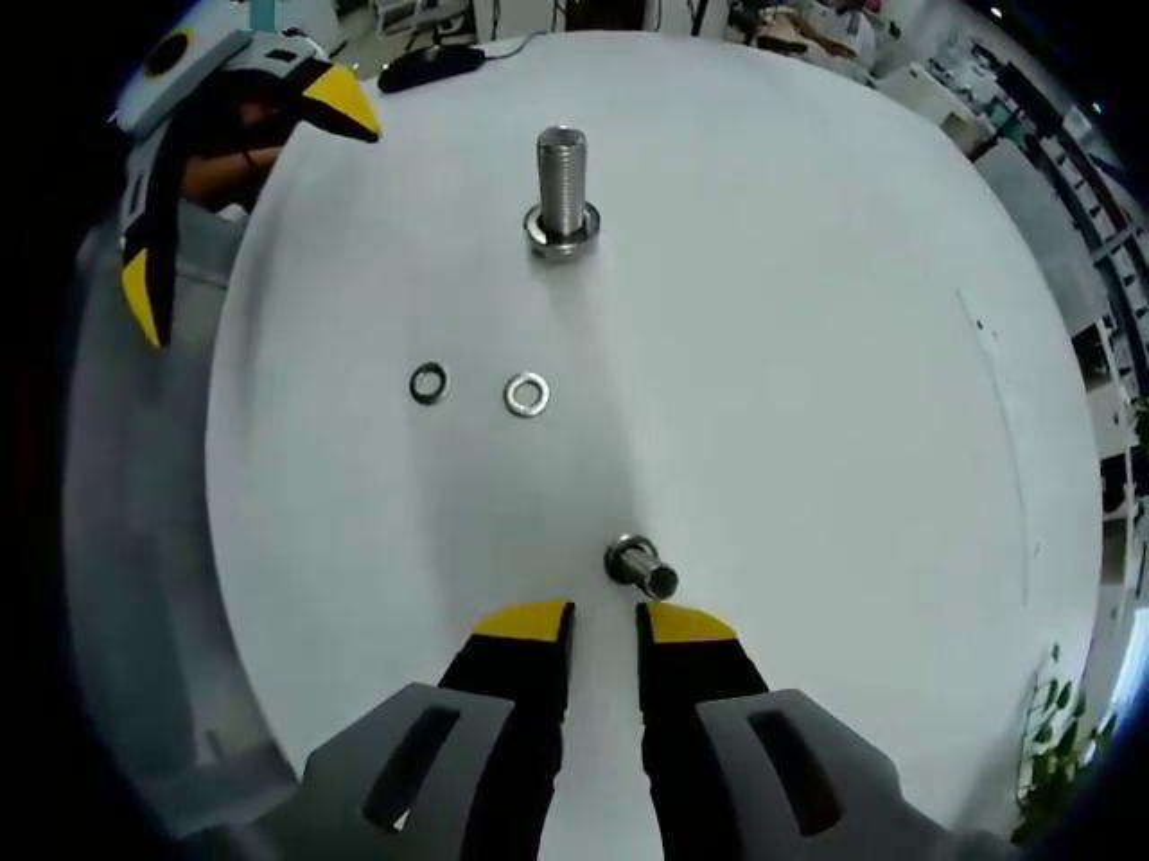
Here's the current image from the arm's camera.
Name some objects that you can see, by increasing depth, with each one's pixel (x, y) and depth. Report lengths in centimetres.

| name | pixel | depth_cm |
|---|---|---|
| silver metal bolt | [629, 560] | 12.9 |
| silver metal bolt | [562, 225] | 14.9 |
| silver metal washer | [548, 246] | 15.6 |
| silver metal washer | [516, 382] | 15.7 |
| silver metal washer | [435, 370] | 15.7 |

